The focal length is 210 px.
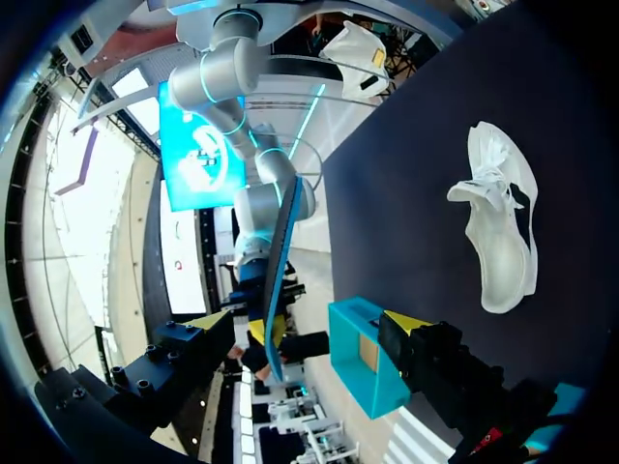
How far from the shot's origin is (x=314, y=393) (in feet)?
17.003

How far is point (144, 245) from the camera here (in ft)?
14.482

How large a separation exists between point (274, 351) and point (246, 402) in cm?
753.2

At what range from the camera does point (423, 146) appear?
1.282 feet

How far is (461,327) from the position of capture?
0.310 meters

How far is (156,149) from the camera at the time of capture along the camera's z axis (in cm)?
426.6

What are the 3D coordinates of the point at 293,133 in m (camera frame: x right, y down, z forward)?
(-0.314, -2.290, 4.139)

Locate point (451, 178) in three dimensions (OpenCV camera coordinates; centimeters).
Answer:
(29.3, -12.0, 33.1)

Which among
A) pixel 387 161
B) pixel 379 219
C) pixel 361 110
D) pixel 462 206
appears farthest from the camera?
pixel 361 110

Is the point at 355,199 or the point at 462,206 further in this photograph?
the point at 355,199

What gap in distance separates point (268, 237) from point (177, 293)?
687.3 cm

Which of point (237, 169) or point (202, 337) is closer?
point (202, 337)

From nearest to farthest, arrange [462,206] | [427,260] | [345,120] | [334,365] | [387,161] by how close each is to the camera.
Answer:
[462,206]
[427,260]
[387,161]
[334,365]
[345,120]

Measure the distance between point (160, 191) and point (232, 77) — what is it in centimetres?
670.2

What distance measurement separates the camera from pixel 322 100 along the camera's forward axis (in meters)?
2.847

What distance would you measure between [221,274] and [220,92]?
22.771ft

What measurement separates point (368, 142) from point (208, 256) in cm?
669.2

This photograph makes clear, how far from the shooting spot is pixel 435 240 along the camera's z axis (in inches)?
15.63

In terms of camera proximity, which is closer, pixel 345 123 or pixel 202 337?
pixel 202 337

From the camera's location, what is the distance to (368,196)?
0.666 m

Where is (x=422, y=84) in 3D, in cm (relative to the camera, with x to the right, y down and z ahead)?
(27.3, -36.4, 32.8)

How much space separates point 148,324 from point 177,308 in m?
1.475

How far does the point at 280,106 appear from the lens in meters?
3.244
